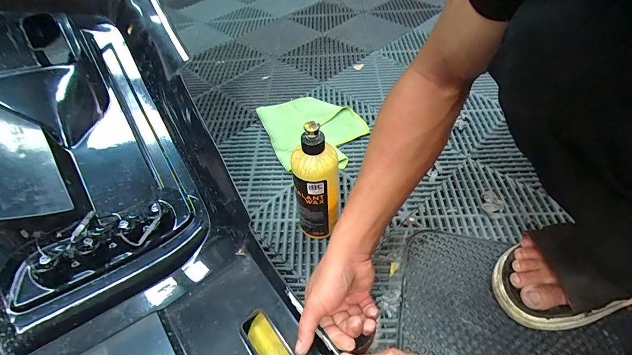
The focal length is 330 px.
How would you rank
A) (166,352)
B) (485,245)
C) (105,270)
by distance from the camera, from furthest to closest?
(485,245) → (105,270) → (166,352)

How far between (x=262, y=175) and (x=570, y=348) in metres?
0.522

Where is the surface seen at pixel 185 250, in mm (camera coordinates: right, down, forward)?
(-202, 113, 508)

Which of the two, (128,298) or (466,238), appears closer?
(128,298)

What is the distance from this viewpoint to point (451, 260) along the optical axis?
49.0cm

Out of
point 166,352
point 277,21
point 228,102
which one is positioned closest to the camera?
point 166,352

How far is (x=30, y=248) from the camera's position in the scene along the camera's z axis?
0.415 m

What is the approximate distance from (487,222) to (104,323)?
585 mm

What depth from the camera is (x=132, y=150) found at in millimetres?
536

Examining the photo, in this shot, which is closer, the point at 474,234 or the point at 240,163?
the point at 474,234

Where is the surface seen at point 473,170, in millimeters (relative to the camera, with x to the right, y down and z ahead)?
(295, -13, 614)

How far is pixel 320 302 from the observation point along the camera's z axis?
36.4 cm

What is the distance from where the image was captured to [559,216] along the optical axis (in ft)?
1.746

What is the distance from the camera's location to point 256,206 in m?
0.585

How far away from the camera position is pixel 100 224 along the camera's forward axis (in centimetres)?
46.7

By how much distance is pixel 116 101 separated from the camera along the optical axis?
562 mm

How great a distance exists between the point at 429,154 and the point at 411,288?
20.1cm

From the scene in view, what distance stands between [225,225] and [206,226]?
0.113ft

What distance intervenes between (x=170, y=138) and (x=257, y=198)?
178 mm

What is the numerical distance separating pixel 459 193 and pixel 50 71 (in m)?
0.699

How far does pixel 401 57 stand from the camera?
2.886 ft

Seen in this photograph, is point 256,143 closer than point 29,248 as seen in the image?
No

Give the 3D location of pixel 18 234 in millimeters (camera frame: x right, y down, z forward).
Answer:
(-374, 71, 412)
